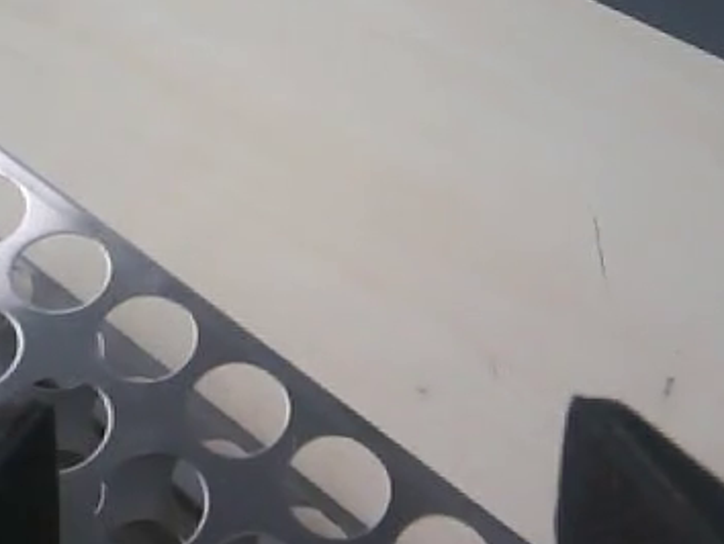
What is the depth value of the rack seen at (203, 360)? 8.7 inches, roughly.
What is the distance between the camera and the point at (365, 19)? The depth is 16.8 inches.
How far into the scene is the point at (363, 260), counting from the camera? That's 13.9 inches.
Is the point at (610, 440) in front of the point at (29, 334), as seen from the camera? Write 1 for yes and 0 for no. 1
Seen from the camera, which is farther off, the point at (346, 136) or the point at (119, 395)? That's the point at (346, 136).
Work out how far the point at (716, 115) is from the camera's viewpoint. Its depth is about 16.9 inches.
